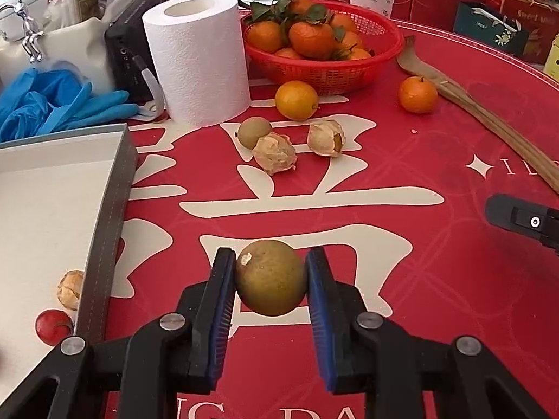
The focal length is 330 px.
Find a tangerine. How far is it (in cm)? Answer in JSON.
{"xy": [417, 94], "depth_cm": 27.1}
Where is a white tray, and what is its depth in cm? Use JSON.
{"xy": [40, 206], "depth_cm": 23.1}
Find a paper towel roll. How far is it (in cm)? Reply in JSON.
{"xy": [194, 33], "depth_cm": 22.4}
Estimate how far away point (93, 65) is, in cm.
27.8
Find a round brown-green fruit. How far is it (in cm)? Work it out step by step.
Pixel: (269, 270)
Edges: (271, 239), (271, 316)
Span in pixels = 316 − 239 = 77 px
Physical span ≈ 2.7 cm
Depth = focal length × physical span ÷ span in pixels = 330 × 2.7 ÷ 77 = 11.6 cm
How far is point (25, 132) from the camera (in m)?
0.265
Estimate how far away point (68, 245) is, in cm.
20.7
